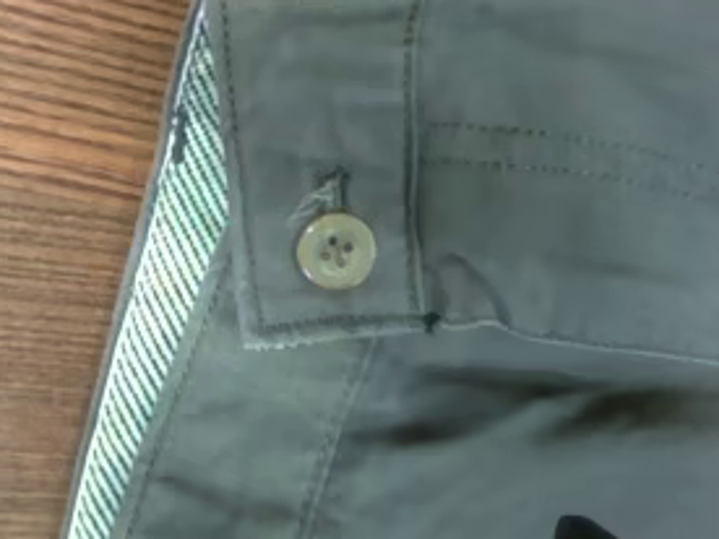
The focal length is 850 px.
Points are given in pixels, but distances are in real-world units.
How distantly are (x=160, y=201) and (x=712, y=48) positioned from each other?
0.124 m

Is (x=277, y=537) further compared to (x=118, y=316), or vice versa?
(x=277, y=537)

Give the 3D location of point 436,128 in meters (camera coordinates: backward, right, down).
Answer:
(-0.174, 0.015, -0.028)

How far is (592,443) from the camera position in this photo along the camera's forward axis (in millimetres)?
206

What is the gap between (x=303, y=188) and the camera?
16.4 cm

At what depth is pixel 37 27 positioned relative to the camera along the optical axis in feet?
0.488

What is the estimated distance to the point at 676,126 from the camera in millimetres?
193

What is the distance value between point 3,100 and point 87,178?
21 millimetres

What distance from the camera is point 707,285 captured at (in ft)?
0.666

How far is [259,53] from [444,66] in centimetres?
3.9

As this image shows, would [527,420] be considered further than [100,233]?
Yes

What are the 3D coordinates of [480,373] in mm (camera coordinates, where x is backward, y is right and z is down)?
(-190, 26, 23)

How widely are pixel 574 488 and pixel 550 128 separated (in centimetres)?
8.5

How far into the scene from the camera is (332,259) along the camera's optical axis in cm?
16.7

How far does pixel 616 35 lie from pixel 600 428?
0.293ft

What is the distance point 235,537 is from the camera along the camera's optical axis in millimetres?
181

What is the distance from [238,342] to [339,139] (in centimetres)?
4.5

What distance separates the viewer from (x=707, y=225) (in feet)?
0.657

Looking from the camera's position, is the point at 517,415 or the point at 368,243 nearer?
the point at 368,243

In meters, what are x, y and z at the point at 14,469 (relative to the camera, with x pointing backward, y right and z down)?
(-0.164, -0.070, 0.041)

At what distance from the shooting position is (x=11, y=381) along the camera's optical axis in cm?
16.0
